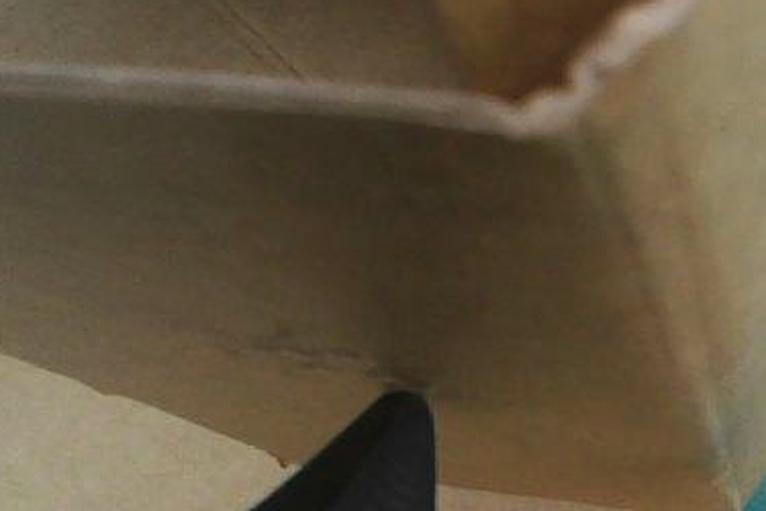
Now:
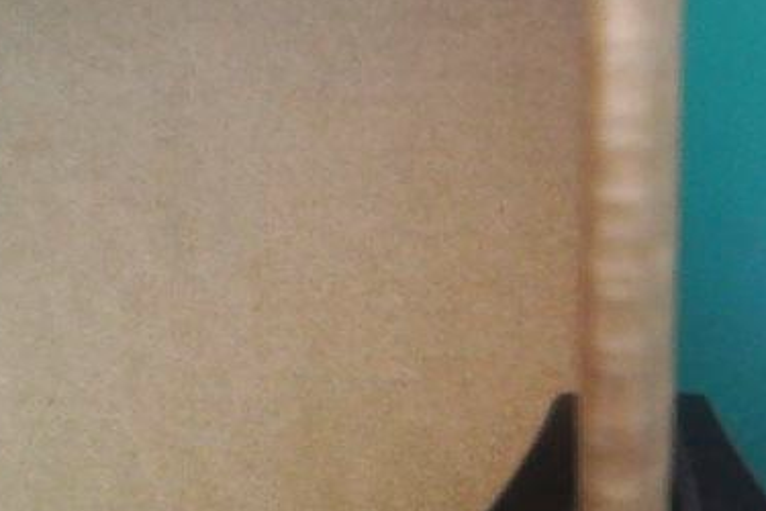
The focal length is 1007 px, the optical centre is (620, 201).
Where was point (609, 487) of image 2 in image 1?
moved
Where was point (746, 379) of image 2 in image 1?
out of view
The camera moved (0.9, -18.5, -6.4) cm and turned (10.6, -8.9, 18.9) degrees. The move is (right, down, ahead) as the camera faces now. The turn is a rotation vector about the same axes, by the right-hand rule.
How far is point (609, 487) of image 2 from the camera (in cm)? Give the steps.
Same point in image 1: it moved, so can't triangulate
Depth ≈ 7.8 cm
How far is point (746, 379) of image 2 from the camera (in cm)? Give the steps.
Same point in image 1: out of view, so can't triangulate
Depth ≈ 37.0 cm
